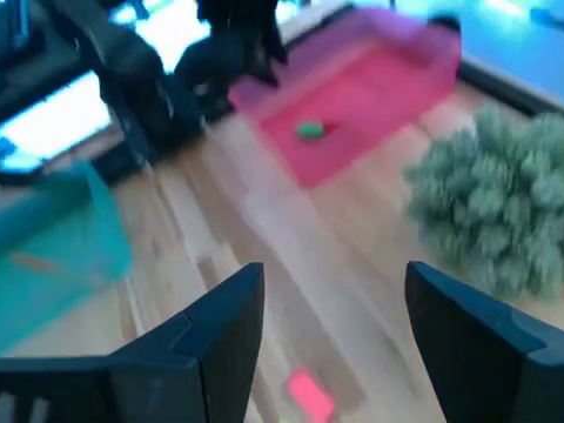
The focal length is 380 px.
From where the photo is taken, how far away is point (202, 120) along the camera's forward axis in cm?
60.1

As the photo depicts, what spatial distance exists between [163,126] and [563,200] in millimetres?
514

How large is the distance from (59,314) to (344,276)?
347 millimetres

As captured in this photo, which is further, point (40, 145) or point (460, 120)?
point (40, 145)

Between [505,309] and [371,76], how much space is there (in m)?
0.526

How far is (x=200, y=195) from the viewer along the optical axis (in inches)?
20.25

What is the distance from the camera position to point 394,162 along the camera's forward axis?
441mm

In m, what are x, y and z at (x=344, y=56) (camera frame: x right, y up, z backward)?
(0.100, 0.244, -0.597)

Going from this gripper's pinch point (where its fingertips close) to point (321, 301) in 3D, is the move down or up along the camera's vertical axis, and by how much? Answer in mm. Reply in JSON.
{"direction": "down", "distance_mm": 69}

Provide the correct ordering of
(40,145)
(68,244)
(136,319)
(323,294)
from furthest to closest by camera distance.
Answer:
(40,145)
(68,244)
(136,319)
(323,294)

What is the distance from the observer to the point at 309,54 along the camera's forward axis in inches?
24.37

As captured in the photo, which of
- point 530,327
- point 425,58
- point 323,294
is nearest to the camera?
point 530,327

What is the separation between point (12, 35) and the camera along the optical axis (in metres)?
0.879

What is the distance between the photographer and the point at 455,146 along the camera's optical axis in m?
0.269

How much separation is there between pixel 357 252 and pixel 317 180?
0.113m

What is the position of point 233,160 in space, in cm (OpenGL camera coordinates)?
(-6.7, 7.1, -53.5)

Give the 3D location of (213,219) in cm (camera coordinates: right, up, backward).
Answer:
(-8.5, -0.9, -48.2)

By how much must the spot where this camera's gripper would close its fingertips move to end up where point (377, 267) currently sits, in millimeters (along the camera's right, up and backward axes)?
(78, -36, -264)

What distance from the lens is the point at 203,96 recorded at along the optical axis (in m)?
0.613

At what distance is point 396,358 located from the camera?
31.7 cm

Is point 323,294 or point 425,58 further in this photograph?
point 425,58

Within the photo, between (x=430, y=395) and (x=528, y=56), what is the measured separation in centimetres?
190.2

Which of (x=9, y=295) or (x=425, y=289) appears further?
(x=9, y=295)

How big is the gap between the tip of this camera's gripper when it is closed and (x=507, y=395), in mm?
53

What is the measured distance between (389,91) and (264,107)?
0.609 feet

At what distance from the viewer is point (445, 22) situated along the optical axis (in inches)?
19.78

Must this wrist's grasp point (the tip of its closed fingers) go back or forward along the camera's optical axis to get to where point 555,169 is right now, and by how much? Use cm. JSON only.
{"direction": "forward", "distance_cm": 12.1}
